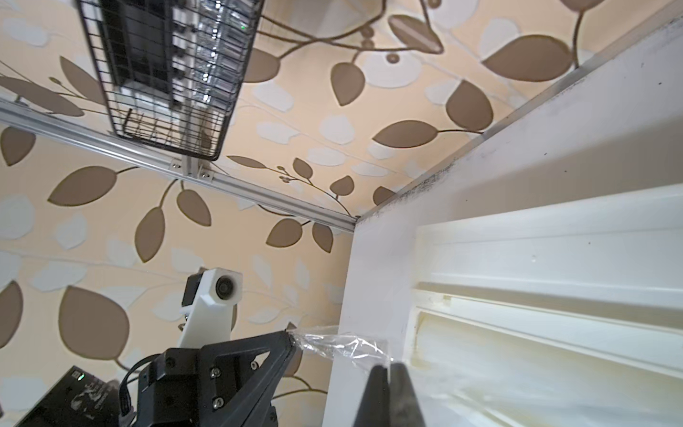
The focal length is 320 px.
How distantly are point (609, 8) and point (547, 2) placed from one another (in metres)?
0.063

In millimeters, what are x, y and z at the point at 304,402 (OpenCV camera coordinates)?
(-81, 421, 802)

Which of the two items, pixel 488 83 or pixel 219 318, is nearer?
pixel 219 318

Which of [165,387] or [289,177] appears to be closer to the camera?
[165,387]

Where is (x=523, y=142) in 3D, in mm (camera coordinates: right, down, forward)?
(230, -84, 376)

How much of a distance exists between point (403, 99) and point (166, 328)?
0.661m

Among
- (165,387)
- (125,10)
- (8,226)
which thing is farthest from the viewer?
(8,226)

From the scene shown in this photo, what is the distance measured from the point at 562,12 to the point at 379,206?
0.530 metres

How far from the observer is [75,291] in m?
0.709

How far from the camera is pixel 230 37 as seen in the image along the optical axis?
8.61 inches

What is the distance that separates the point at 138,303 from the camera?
73.9 centimetres

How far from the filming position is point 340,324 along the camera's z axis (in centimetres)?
80.9

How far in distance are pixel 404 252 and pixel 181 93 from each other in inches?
16.90

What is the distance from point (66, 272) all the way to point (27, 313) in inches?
3.17

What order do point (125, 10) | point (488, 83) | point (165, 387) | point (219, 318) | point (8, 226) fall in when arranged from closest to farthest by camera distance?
point (125, 10)
point (165, 387)
point (219, 318)
point (488, 83)
point (8, 226)

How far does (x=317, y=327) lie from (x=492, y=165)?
610 millimetres

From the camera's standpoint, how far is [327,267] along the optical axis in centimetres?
90.3

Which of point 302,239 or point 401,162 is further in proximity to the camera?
point 302,239

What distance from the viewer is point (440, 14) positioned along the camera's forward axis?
33.5 cm

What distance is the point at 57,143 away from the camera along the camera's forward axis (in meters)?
0.760

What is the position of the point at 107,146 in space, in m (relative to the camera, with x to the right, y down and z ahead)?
(-0.510, -0.141, 0.776)

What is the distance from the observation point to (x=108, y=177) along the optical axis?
77.8 cm

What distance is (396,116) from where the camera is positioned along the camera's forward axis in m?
0.492
